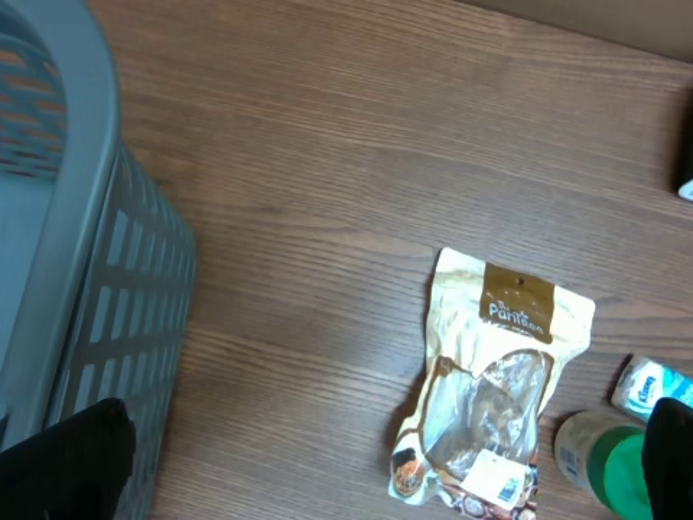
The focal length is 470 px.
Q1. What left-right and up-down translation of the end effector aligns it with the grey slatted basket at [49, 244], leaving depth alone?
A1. left: 10.4 cm and up: 0.9 cm

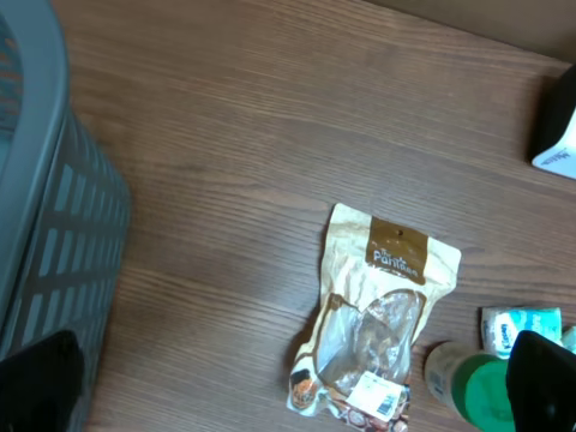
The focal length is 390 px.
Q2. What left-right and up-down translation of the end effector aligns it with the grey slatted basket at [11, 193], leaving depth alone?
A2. left: 10.3 cm and up: 1.4 cm

